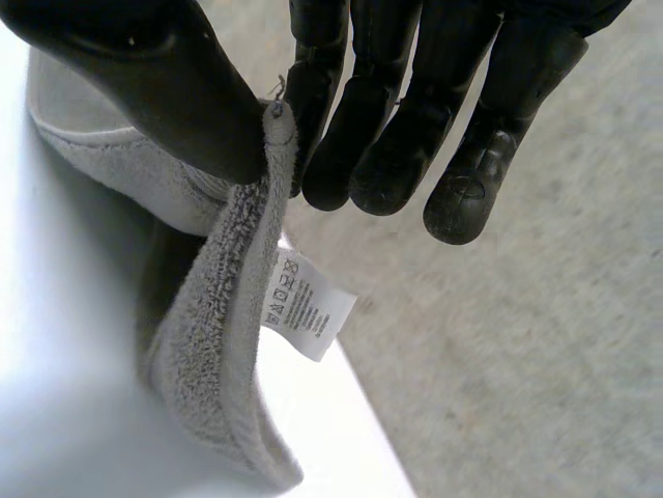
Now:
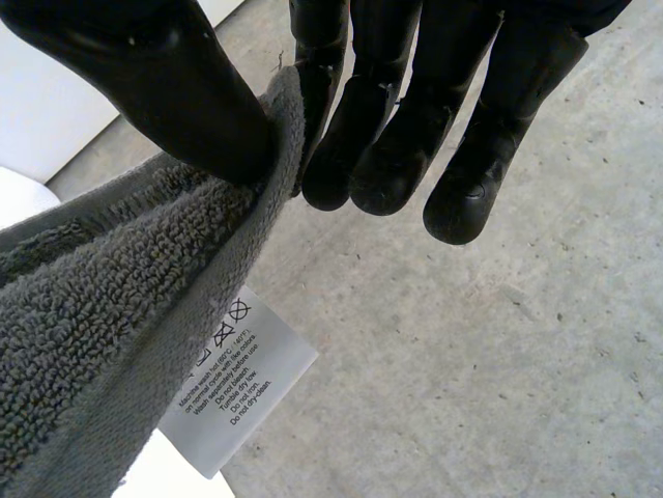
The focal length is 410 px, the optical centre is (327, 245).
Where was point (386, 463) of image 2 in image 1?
[514, 342]
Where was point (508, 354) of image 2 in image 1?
out of view
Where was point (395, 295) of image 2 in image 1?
[560, 156]
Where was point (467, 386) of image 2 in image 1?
[639, 274]
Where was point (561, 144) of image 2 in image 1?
out of view
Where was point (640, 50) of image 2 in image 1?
out of view
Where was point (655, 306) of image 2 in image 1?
out of view
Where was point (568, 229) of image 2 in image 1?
out of view
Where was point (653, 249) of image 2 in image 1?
out of view
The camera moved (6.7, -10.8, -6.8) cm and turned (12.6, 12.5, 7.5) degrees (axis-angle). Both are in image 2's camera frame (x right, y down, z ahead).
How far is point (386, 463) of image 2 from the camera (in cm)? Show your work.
Match in image 1: (514, 342)
Lens distortion: small
With the camera's turn undone = (514, 342) rotated by (-12.6, -12.5, -7.5) degrees = (440, 412)
Disparity in x = 440 − 386 = 54 px
Pixels from centre = 440 − 327 = 113 px
Depth = (focal length × move right − pixels from centre × move ahead) / disparity = (410 × 6.7 − 113 × (-6.8)) / 54 = (2747 − (-768.4)) / 54 = 3515.4 / 54 = 65.1 cm
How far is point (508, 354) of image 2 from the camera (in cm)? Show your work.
Match in image 1: out of view, so can't triangulate
Depth ≈ 63.9 cm
